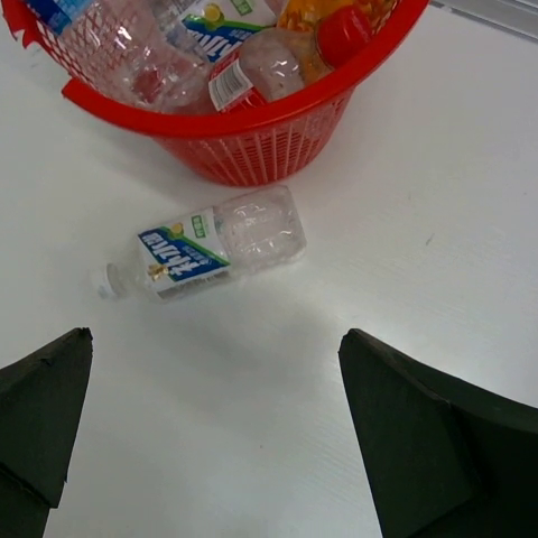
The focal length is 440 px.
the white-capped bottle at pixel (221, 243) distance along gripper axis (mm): 183
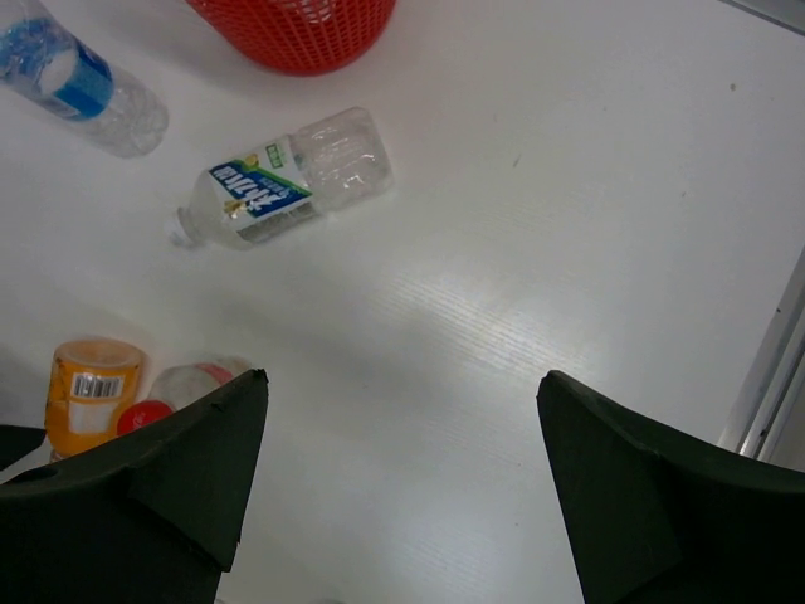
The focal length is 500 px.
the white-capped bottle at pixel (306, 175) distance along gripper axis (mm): 255
